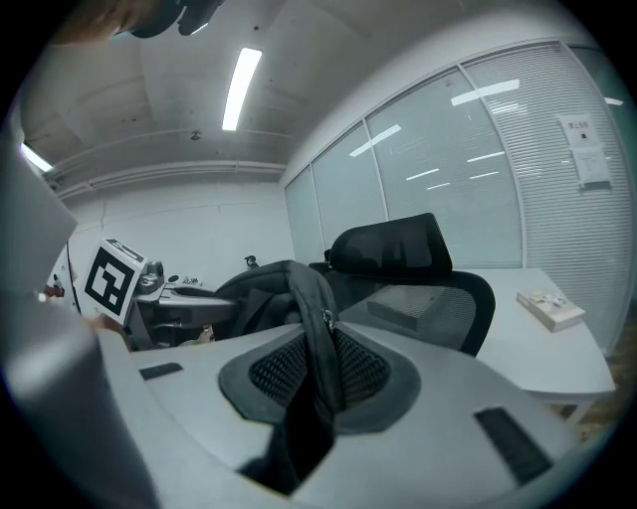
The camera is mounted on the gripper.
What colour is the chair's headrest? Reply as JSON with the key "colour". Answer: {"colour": "black"}
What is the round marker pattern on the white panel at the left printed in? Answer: The marker is square, not round; it's printed in black.
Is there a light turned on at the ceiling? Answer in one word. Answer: Yes
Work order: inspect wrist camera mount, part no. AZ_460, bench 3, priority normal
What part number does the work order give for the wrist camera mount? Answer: AZ_460
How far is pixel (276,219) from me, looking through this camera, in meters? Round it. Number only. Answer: 3.0
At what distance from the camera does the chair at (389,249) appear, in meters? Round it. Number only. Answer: 0.4
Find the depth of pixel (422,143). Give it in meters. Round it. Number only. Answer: 0.9
